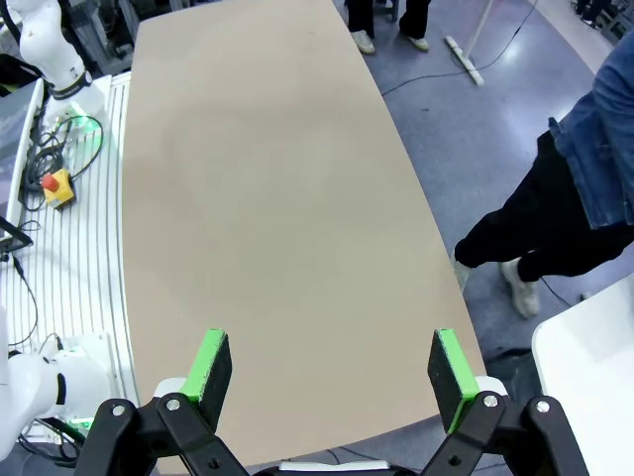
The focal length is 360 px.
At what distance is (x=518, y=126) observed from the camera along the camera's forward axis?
6.348 ft

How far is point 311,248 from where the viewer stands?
2.097 ft

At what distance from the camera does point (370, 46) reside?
2019 mm

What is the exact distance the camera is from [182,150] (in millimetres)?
702

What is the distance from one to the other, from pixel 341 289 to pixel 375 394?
18.9 centimetres

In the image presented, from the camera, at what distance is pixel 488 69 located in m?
2.110

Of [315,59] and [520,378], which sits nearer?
[315,59]

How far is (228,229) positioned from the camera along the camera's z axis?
25.37 inches

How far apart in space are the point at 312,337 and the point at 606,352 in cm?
66.0

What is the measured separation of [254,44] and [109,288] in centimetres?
70.5

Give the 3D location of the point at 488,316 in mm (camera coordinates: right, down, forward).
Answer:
(785, 324, 1515)

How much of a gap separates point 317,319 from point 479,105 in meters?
1.977

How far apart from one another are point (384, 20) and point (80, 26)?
202.9cm

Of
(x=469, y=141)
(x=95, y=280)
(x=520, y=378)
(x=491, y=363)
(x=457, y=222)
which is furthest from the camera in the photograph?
(x=469, y=141)

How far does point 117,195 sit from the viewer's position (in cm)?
81.2

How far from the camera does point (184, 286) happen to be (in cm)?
60.3

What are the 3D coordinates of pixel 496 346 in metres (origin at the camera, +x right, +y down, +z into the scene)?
(0.814, 0.457, 1.466)

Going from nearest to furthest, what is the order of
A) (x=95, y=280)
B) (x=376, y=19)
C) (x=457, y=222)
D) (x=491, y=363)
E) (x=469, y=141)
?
(x=95, y=280) → (x=491, y=363) → (x=457, y=222) → (x=469, y=141) → (x=376, y=19)

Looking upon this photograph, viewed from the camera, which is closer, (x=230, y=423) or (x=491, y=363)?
(x=230, y=423)

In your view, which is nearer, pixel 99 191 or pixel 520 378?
pixel 99 191

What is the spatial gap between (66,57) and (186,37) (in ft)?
1.124

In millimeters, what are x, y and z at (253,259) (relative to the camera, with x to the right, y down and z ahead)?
(-116, 23, 627)

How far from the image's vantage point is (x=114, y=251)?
0.761 meters
